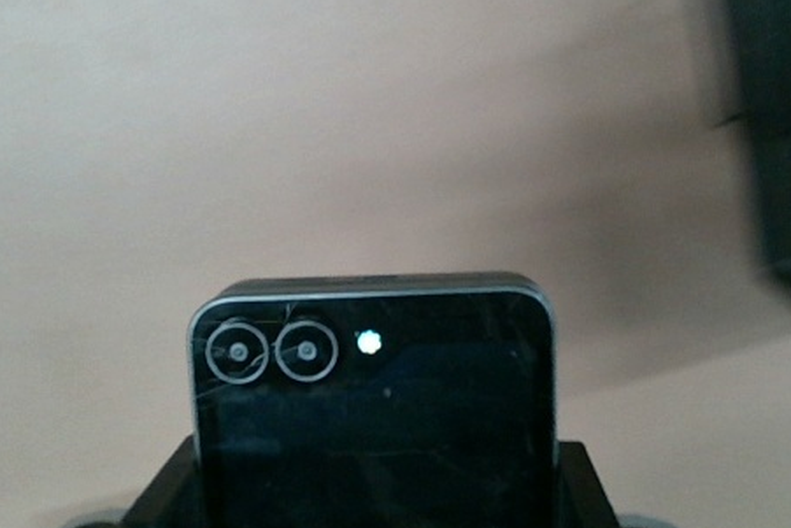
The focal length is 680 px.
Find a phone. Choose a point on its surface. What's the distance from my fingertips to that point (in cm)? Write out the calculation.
Where the fingertips would meet: at (391, 467), depth ≈ 16.4 cm
Phone: at (374, 411), depth ≈ 14.4 cm
Ahead = object depth − fingertip depth = 14.4 − 16.4 = -2.0 cm
Right of the fingertips ≈ -0.2 cm
Down from the fingertips ≈ -1.9 cm
Straight-line distance = √(ahead² + right² + down²) = √((-2.0)² + (-0.2)² + (-1.9)²) = 2.8 cm
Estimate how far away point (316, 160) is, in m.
0.39
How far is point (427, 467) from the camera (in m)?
0.15
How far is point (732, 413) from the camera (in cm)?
44.3
